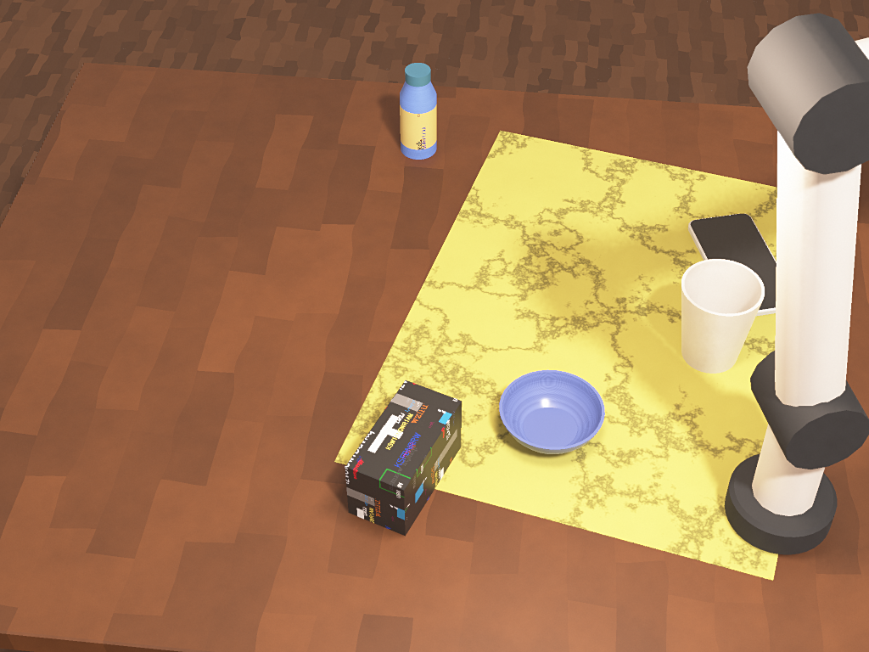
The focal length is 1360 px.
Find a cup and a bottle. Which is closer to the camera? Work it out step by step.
Cup: at (715, 331), depth ≈ 134.7 cm
Bottle: at (417, 113), depth ≈ 160.1 cm
Compare the depths: 134.7 < 160.1
Answer: cup
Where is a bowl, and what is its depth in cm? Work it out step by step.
Pixel: (552, 411)
Edges: (500, 412), (604, 412)
Span in the image = 604 − 500 = 104 px
Actual span ≈ 10.2 cm
Depth = focal length × actual span / span in the image = 1360 × 10.2 / 104 = 133.4 cm
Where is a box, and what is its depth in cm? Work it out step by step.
Pixel: (404, 457)
Edges: (364, 519), (442, 393)
Span in the image = √((442 − 364)² + (519 − 393)²) = 148 px
Actual span ≈ 13.8 cm
Depth = focal length × actual span / span in the image = 1360 × 13.8 / 148 = 126.8 cm
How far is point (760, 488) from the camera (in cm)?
123.2
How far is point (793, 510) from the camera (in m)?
1.227
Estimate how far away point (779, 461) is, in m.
1.189
